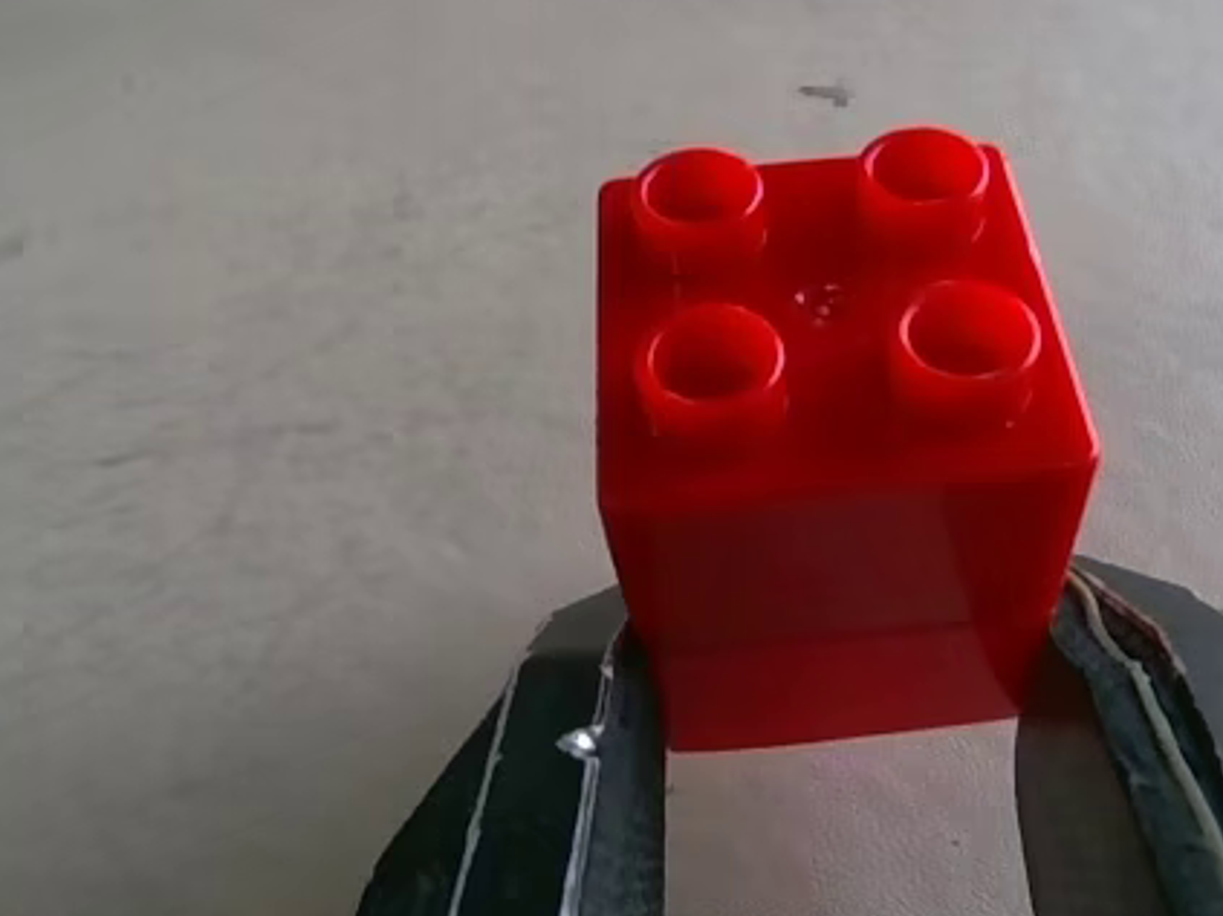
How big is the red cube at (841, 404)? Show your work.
True size ≈ 4.5 cm
Edge pixels: (819, 158), (872, 731)
Size in the image = √((872 − 819)² + (731 − 158)²) = 575 px
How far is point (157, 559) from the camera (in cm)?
13.0
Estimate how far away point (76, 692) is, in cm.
12.0
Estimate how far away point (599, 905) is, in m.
0.063
